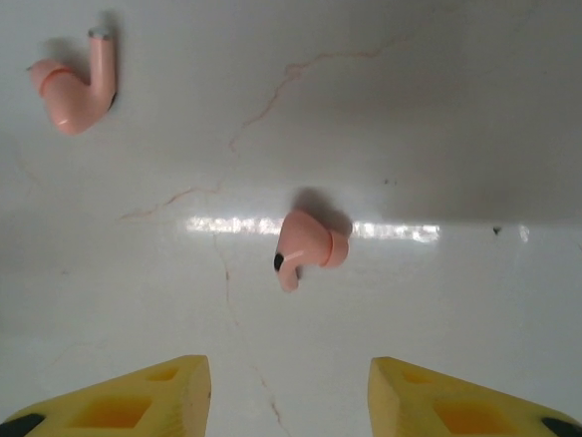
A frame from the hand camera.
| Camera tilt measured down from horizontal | 59 degrees |
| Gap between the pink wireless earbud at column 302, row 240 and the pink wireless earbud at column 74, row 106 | 6 cm |
